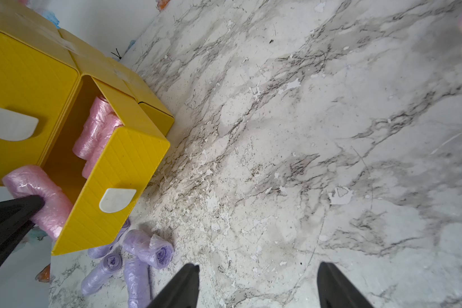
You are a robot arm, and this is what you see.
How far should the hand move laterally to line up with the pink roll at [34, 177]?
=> 11 inches left.
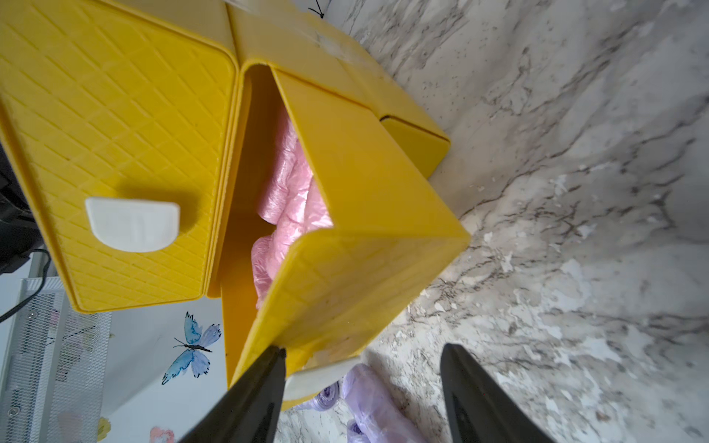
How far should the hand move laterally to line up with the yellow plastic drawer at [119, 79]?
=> 3 inches left.
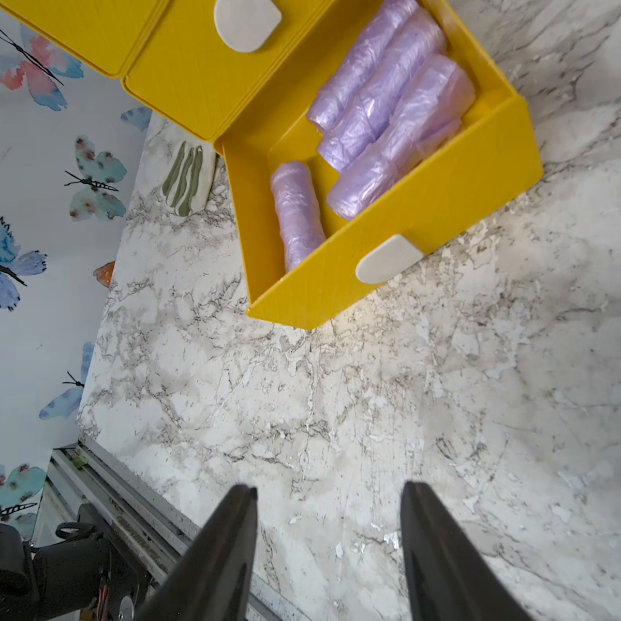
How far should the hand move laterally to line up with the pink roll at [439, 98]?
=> 3 inches right.
